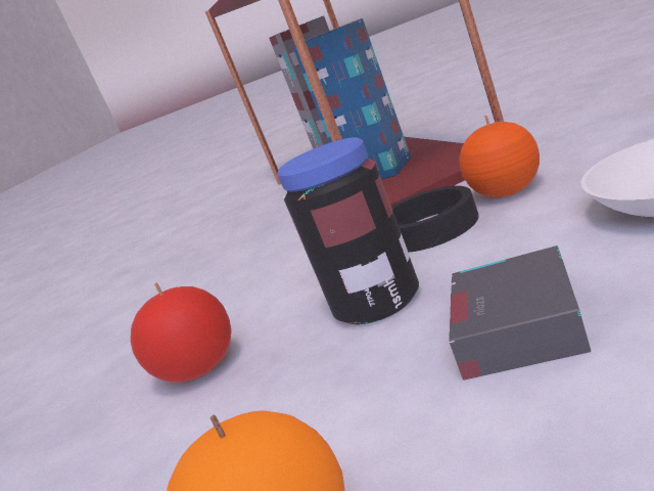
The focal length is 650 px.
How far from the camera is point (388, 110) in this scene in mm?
810

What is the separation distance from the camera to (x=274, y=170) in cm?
106.2

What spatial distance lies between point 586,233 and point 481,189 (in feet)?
0.46

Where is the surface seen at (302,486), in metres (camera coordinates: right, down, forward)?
(-0.009, 0.094, 0.257)

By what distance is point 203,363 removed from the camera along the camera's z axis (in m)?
0.49

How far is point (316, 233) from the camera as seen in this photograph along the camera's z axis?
45.9 cm

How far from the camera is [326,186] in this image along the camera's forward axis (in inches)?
17.54

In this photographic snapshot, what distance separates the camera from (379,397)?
0.39 m

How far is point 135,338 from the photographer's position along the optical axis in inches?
19.12

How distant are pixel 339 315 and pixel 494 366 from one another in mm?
152

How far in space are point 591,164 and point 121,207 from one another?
113.6 cm

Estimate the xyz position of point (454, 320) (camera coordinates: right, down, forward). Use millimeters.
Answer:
(74, 44, 380)

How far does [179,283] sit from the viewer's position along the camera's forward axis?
2.506 ft

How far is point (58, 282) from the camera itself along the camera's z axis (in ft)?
3.32

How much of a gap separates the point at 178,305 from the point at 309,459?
24.3 cm

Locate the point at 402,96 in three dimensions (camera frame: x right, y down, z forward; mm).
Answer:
(169, -333, 1460)

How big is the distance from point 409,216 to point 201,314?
0.25 m
